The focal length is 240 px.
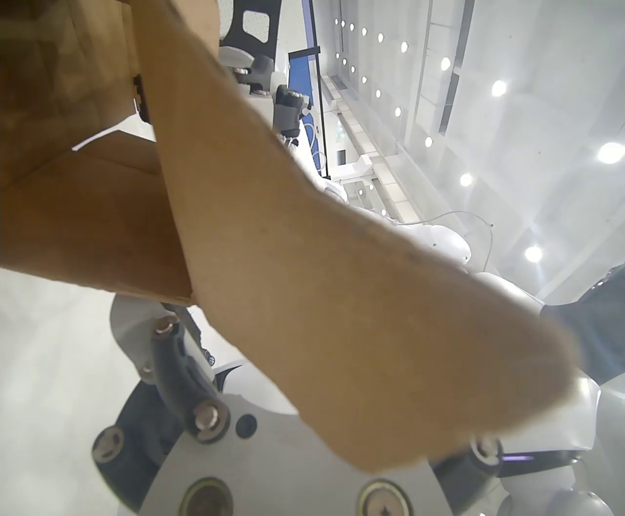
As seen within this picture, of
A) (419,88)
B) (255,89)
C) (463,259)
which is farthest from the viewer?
(419,88)

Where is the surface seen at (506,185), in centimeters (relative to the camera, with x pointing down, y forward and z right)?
(-122.3, 352.0, 329.9)

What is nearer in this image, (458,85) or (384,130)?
(458,85)

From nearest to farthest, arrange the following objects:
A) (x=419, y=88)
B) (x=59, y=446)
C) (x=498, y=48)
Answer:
(x=59, y=446) → (x=498, y=48) → (x=419, y=88)

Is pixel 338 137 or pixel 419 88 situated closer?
pixel 419 88

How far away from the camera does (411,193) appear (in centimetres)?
536.3

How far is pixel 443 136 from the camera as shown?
14.219 ft

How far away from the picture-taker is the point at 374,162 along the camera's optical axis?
595.3cm

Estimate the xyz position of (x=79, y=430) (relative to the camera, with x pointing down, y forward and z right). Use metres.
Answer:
(0.151, 0.190, -0.197)

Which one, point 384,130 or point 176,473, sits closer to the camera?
point 176,473

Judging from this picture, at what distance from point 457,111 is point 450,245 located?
16.252 ft

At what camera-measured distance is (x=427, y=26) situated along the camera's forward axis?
12.487 ft

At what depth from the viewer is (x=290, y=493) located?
0.05 meters

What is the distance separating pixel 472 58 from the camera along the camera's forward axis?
131.15 inches

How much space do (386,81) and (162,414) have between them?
6988 millimetres

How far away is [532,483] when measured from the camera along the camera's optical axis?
256mm

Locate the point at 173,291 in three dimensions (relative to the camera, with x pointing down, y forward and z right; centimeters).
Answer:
(1.0, 8.3, -4.5)

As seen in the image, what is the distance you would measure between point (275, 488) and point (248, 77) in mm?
151

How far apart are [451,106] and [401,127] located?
1.37 metres

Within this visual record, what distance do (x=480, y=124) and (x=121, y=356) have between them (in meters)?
5.18

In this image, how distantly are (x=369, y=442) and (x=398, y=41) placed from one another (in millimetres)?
6716

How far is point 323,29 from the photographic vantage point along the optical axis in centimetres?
539.6

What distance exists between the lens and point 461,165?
163.54 inches
